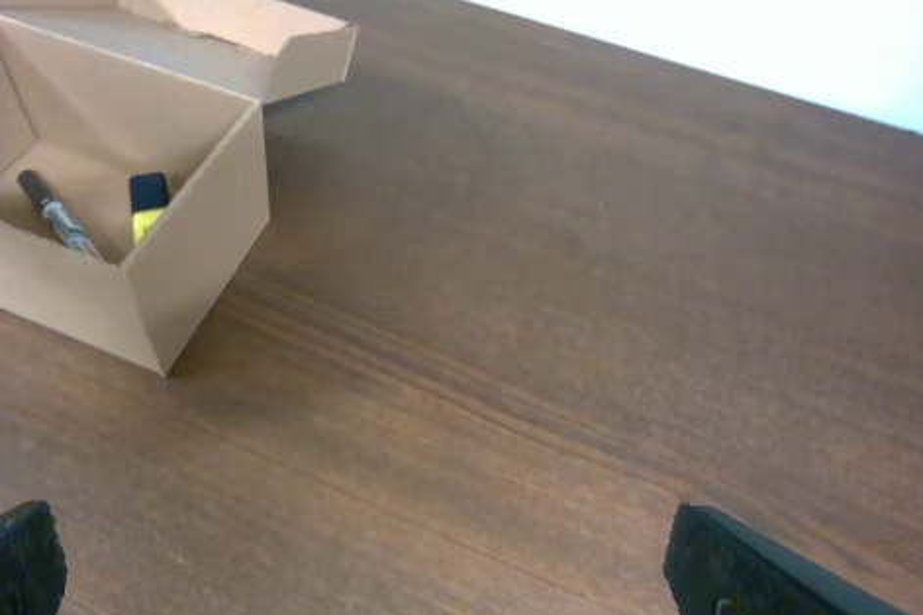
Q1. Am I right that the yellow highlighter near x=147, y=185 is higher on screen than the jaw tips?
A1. yes

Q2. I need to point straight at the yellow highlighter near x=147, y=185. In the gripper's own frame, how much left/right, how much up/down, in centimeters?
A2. 15.2 cm to the left, 3.5 cm down

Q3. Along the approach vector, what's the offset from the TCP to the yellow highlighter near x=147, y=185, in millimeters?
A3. around 347 mm

